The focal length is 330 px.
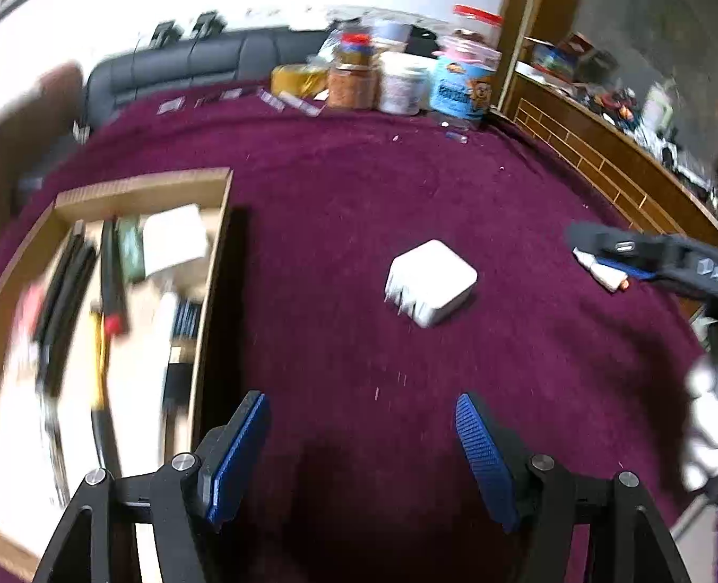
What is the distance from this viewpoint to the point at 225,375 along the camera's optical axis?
0.567ft

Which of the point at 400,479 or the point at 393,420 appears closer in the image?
the point at 400,479

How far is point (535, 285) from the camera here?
0.854 feet

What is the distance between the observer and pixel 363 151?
14.96 inches

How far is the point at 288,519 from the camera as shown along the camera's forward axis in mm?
127

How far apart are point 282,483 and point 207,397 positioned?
0.210 feet

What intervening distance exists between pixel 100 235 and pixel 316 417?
0.259m

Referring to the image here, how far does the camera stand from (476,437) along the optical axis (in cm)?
8.8

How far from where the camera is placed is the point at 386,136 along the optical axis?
0.428 meters

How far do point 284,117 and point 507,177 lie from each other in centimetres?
33.5

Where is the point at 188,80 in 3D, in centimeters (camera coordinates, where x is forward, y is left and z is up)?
(108.0, 74.9, 95.4)

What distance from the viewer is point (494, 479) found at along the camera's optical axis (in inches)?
2.76

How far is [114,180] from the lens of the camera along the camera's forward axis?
297mm

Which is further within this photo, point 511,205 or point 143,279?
point 511,205

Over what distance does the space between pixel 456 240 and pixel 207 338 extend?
0.720 feet

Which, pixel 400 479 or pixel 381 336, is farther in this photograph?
pixel 381 336

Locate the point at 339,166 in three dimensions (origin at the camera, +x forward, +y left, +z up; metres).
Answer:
(0.347, 0.021, 0.141)

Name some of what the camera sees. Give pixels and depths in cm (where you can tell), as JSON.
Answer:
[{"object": "white square charger", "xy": [432, 282], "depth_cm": 21.0}, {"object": "wooden rail", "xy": [614, 167], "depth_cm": 76.1}, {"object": "cardboard tray", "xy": [221, 204]}]
